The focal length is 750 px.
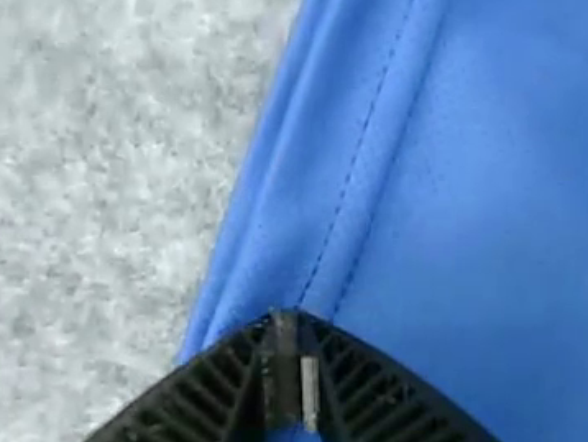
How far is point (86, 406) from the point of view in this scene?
125 millimetres

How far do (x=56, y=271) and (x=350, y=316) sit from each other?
0.048 metres

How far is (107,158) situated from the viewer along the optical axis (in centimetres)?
11.7

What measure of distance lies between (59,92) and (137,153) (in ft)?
0.048

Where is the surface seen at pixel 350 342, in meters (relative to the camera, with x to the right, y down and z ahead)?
(0.009, 0.019, 0.115)

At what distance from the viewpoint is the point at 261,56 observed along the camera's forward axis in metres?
0.115

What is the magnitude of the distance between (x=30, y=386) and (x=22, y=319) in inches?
0.45

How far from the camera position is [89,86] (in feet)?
0.378

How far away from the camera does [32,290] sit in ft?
0.399

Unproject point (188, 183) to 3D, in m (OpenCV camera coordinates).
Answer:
(-0.017, -0.006, 0.118)

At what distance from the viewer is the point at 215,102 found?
0.116 meters

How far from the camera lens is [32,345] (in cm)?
12.3

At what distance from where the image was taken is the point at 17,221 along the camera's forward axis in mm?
119

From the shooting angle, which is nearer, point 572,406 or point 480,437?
point 480,437

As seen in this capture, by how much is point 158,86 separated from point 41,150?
2.1 cm

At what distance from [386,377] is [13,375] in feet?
0.201

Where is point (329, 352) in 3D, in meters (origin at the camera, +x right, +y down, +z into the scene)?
(0.006, 0.020, 0.116)

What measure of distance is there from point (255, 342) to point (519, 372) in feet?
0.156

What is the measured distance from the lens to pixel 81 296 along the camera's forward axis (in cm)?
12.2
